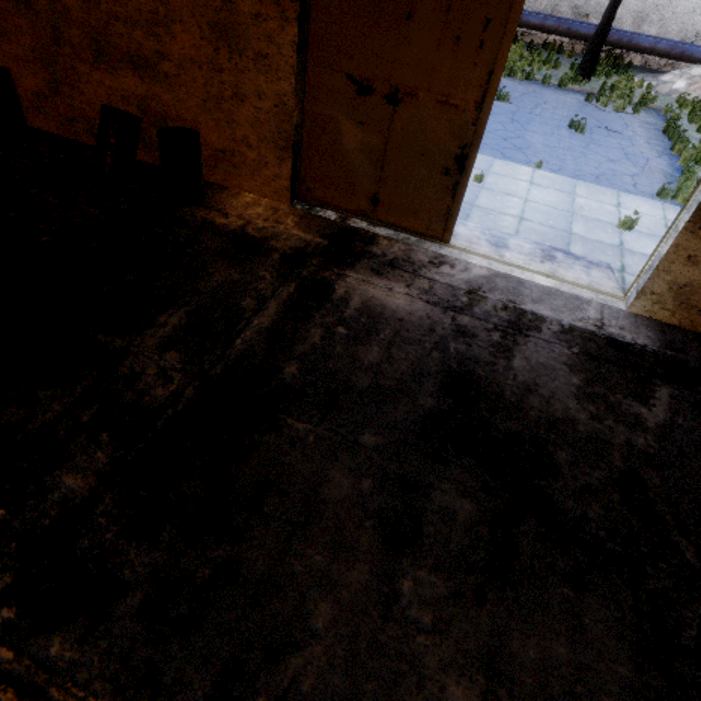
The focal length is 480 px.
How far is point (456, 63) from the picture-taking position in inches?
255

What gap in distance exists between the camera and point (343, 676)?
3337 millimetres

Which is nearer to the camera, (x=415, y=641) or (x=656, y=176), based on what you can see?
(x=415, y=641)

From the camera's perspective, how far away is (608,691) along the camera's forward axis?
351 centimetres

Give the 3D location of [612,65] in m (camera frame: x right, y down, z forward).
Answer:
(10.66, -11.56, 20.34)

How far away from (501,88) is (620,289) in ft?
41.5

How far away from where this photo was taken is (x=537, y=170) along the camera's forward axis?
12.1 metres

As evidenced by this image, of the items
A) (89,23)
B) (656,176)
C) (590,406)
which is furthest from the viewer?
(656,176)

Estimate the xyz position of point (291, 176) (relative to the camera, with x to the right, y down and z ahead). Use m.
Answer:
(-0.98, -2.83, 7.97)

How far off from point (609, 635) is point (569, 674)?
1.71 feet

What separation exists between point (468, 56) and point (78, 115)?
6.84 m

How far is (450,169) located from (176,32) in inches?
177

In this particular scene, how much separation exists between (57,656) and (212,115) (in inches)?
294

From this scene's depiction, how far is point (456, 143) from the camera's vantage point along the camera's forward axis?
705cm

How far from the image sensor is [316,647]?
3.45m

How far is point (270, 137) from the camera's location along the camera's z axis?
25.2 ft

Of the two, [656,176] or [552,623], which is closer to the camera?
[552,623]

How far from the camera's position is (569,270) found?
8.24m

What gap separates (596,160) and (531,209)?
14.5ft

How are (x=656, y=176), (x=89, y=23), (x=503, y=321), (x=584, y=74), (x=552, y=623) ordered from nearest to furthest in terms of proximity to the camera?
(x=552, y=623) → (x=503, y=321) → (x=89, y=23) → (x=656, y=176) → (x=584, y=74)

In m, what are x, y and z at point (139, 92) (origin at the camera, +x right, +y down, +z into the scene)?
(-3.49, -4.24, 8.04)

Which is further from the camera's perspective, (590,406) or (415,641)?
(590,406)

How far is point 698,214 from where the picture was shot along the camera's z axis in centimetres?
624
